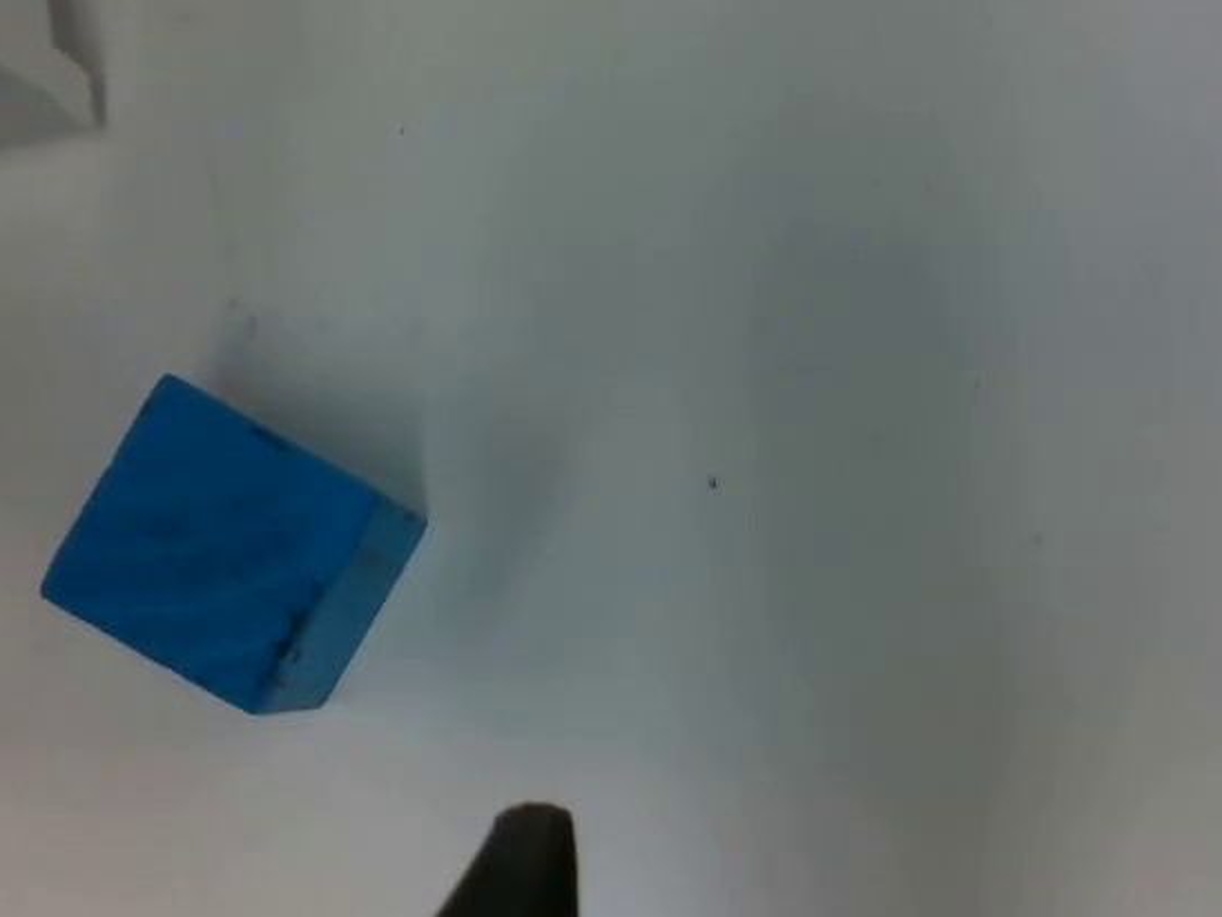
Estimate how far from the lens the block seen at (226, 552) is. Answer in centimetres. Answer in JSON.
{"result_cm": 26.1}

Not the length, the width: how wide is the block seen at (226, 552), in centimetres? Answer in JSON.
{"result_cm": 6.5}

